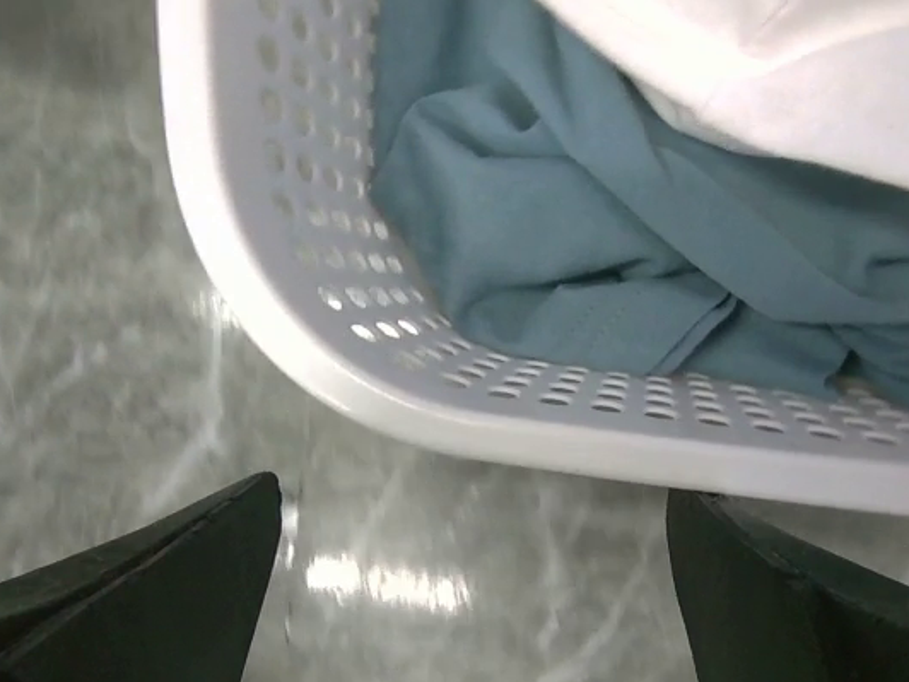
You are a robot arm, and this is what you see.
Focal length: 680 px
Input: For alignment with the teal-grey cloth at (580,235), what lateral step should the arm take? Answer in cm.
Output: Best guess: 2.7 centimetres to the right.
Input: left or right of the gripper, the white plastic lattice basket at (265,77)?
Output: The white plastic lattice basket at (265,77)? left.
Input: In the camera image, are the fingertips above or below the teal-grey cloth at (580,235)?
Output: In the camera image, the fingertips are below the teal-grey cloth at (580,235).
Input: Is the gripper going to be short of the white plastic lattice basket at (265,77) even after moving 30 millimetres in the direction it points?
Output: Yep
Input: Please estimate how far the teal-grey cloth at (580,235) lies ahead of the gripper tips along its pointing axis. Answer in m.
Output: Roughly 0.061 metres ahead of the tips.
